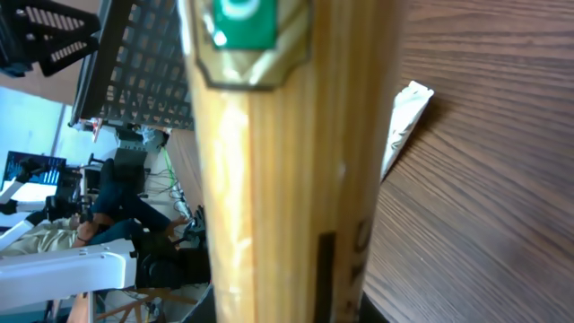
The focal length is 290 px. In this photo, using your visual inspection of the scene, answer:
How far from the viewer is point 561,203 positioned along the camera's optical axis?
0.722ft

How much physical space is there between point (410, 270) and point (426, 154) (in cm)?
12.1

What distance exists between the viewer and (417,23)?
0.343m

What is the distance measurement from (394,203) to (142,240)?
1.291 feet

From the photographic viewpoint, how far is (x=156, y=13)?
49.7 centimetres

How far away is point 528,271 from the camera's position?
0.227 meters

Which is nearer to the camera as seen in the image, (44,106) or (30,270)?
(30,270)

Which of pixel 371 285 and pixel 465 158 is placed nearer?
pixel 465 158

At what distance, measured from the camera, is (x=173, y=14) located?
0.511 m

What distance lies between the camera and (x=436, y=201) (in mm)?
289

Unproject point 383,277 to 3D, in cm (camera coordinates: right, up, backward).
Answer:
(10.8, -12.8, -31.5)

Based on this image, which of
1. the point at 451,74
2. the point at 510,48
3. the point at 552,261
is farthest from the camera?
the point at 451,74

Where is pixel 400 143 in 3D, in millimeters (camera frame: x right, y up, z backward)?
(119, 18, -298)

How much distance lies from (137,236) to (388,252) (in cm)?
39.4

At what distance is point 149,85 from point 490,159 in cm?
55.0

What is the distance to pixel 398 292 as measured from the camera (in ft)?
0.982

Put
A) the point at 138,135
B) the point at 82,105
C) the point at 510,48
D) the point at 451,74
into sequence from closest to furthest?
the point at 510,48 → the point at 451,74 → the point at 82,105 → the point at 138,135

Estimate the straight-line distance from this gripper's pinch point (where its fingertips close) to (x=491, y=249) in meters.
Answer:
0.238

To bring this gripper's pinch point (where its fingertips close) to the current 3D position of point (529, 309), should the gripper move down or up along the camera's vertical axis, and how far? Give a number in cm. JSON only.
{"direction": "down", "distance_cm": 8.0}

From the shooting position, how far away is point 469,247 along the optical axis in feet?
0.852

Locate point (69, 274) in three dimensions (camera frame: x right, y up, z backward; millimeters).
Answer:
(-305, -163, -408)

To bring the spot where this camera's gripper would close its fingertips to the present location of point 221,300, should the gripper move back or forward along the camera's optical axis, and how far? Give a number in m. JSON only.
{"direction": "back", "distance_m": 0.034}

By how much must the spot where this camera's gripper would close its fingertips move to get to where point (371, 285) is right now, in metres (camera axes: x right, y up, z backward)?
(0.098, -0.105, -0.229)

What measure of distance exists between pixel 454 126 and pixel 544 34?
0.101m

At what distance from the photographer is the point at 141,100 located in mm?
557

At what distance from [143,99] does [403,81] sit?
46.7 centimetres
